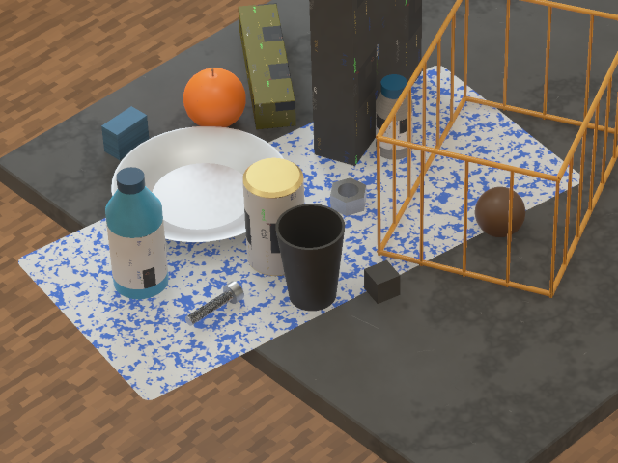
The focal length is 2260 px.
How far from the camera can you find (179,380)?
7.816ft

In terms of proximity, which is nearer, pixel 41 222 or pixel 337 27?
pixel 337 27

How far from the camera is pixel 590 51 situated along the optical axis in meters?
2.604

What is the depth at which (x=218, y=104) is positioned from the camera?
2.651 m

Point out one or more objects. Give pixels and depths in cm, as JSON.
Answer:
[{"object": "plate", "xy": [199, 178], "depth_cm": 262.2}, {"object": "bottle", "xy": [382, 108], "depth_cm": 260.3}]

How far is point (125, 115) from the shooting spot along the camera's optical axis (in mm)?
2660

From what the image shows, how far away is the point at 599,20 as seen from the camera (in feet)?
9.317

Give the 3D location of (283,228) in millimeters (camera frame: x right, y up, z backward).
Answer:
(-27, 4, -2430)

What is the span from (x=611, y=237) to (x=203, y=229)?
45.9cm

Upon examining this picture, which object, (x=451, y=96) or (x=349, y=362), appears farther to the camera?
(x=451, y=96)

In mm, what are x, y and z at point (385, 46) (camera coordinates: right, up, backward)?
(89, 214, -2621)

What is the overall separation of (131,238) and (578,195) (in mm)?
493

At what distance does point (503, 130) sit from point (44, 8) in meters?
1.639

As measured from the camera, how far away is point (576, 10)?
8.439ft

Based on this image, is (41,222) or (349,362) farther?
(41,222)

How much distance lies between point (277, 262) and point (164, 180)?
21.4cm

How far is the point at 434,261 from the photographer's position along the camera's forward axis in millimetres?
2511

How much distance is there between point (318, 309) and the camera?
2.455 meters
